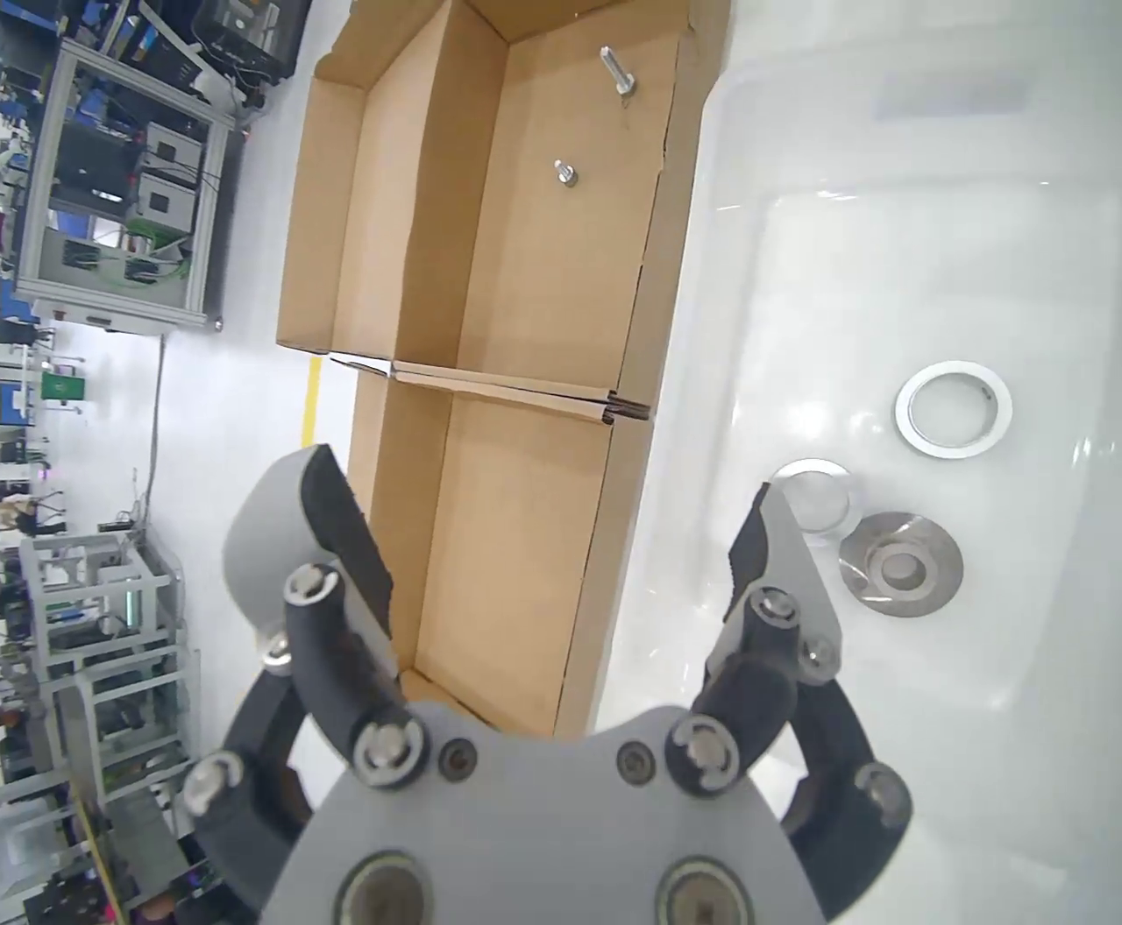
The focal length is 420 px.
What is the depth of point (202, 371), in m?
2.641
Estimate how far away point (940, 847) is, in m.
0.203
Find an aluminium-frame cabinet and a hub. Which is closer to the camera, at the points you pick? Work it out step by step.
Aluminium-frame cabinet: pixel (124, 176), depth ≈ 224.8 cm
Hub: pixel (903, 566), depth ≈ 20.6 cm
Comparison: 20.6 < 224.8
Closer to the camera: hub
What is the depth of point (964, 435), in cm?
20.5
